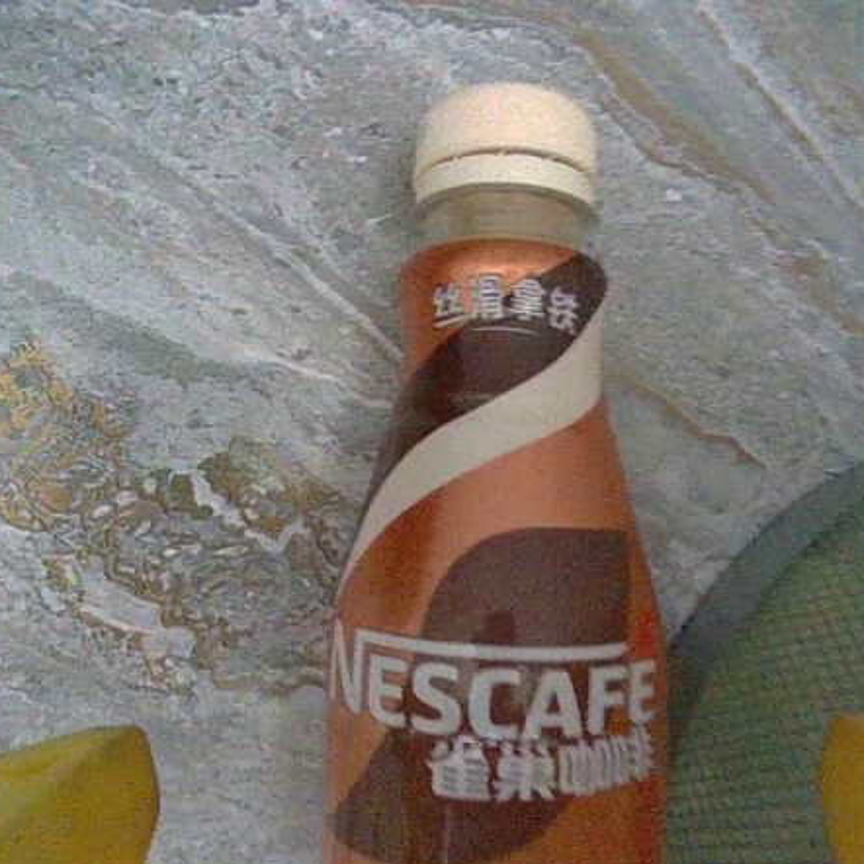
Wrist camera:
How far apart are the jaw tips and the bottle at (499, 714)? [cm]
1.1
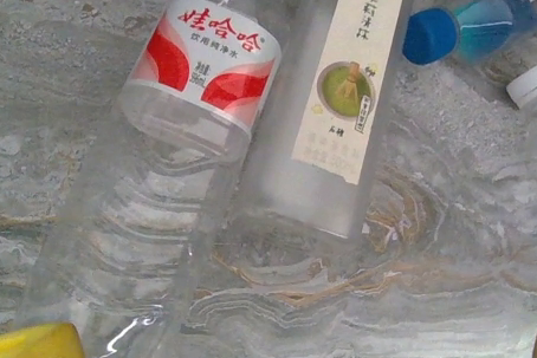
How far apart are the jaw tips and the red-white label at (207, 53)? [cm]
14.1
